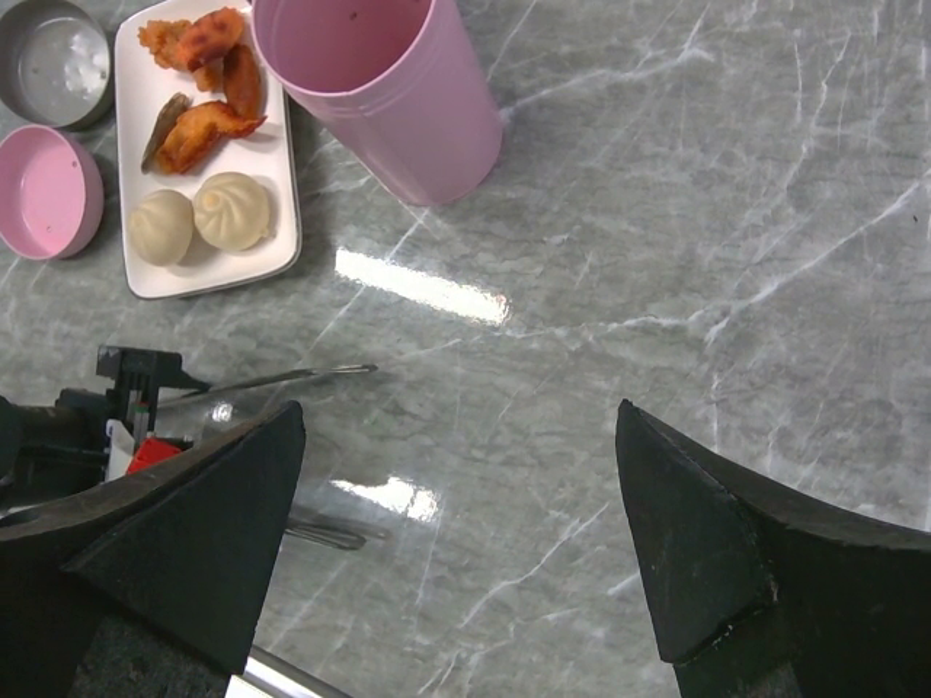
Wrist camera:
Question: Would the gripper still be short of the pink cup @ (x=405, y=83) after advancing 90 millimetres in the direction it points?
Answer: Yes

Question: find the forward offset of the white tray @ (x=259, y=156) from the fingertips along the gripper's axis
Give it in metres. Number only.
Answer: 0.325

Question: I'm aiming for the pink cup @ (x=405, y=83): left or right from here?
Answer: left

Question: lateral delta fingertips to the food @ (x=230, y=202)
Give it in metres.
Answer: 0.178 to the left

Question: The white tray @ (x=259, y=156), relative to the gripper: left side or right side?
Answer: left

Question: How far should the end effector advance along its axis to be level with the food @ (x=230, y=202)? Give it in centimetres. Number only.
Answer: 26.6

